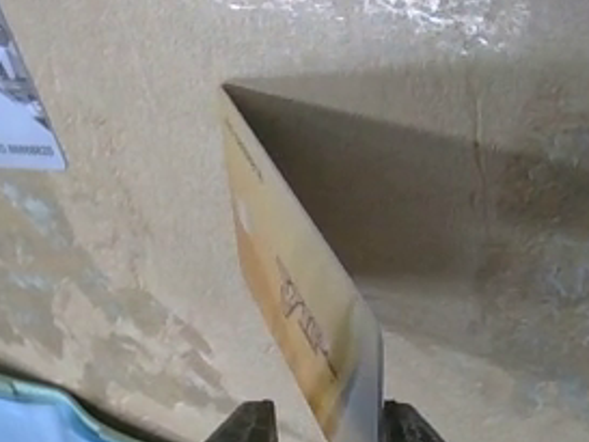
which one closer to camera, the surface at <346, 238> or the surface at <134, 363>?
the surface at <346, 238>
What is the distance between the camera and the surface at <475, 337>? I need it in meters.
about 0.187 m
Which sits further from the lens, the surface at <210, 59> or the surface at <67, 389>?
the surface at <67, 389>
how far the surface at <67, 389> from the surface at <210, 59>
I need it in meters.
about 0.166 m
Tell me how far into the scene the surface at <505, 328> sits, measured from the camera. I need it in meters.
about 0.181 m
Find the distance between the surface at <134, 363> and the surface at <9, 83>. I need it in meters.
about 0.095 m
